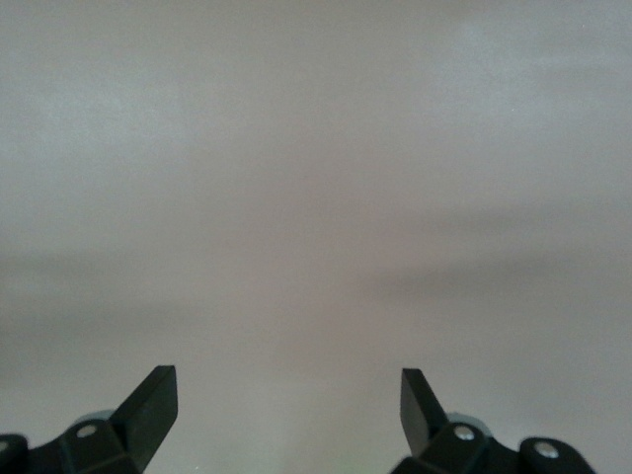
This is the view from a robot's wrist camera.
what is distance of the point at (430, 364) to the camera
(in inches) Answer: 21.3
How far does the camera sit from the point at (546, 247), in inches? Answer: 20.2
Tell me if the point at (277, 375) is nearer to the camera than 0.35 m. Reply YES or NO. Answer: NO
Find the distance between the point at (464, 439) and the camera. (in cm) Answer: 10.1
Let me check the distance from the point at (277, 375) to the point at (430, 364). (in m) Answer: 0.216
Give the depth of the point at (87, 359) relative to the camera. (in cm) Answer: 53.2
